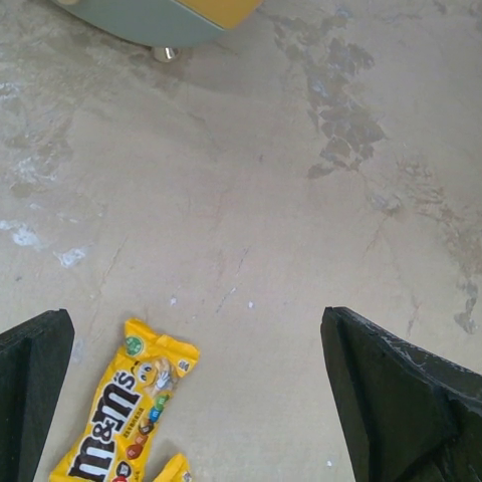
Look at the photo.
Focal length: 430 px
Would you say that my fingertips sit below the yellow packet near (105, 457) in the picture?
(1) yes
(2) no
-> (2) no
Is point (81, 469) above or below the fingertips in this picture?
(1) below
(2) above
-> (1) below
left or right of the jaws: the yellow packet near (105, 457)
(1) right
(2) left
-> (2) left
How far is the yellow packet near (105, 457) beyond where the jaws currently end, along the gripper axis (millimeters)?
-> 13 millimeters.
